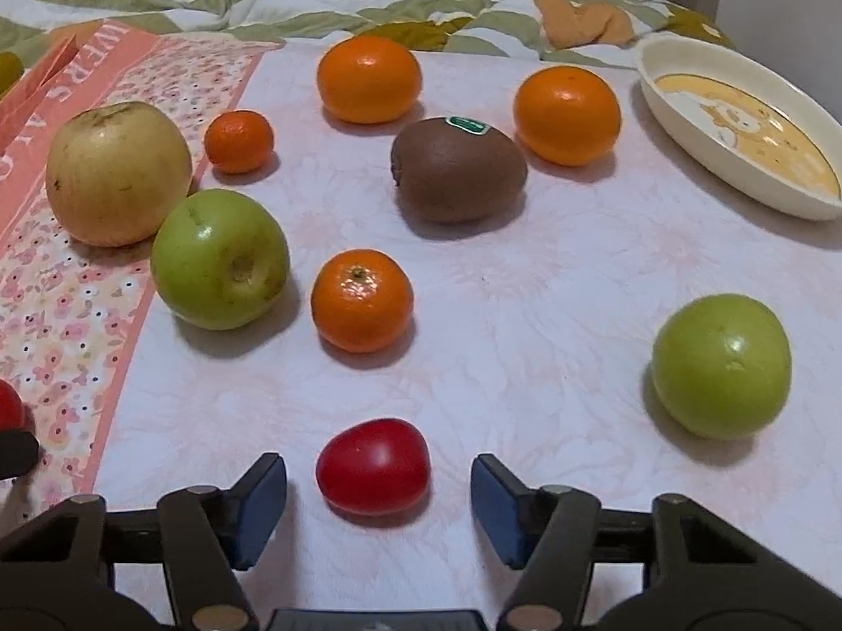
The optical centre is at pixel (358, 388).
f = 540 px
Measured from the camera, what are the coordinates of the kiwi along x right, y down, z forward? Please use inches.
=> (1.4, -2.8, 8.5)
